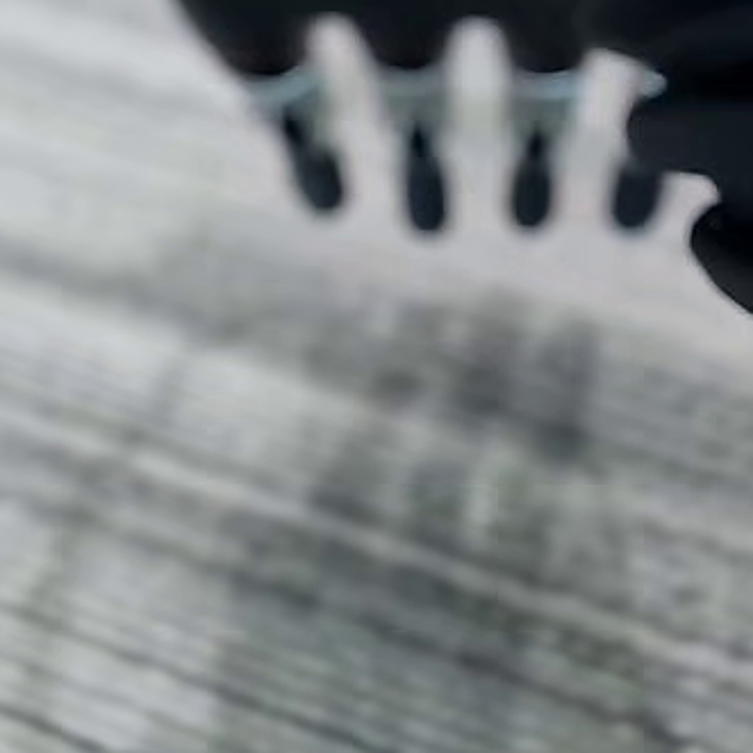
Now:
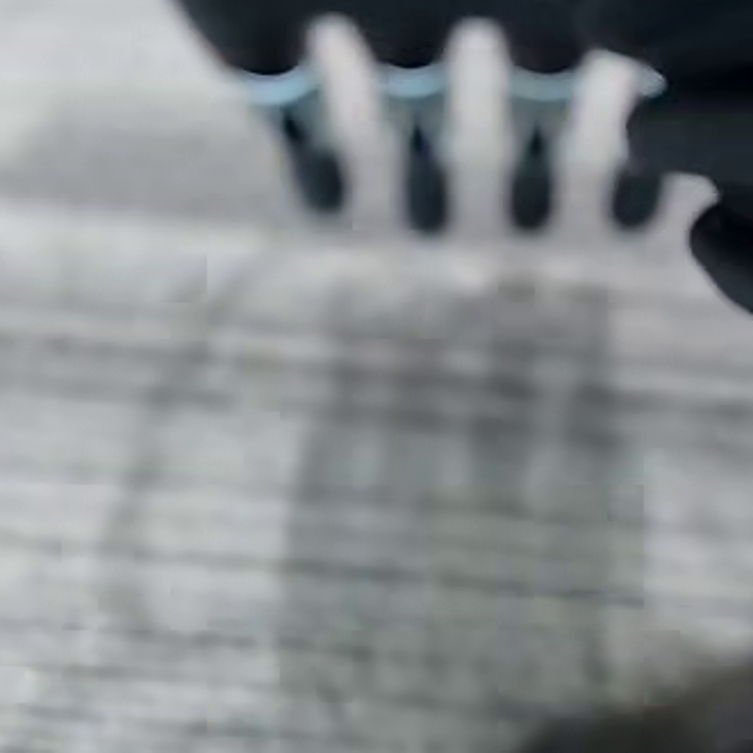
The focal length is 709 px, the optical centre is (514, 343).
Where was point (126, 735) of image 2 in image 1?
out of view
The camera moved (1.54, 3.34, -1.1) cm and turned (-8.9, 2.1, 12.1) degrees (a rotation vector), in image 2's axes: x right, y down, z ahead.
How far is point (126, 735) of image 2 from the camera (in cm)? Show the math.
Match in image 1: out of view, so can't triangulate
Estimated depth ≈ 19.9 cm
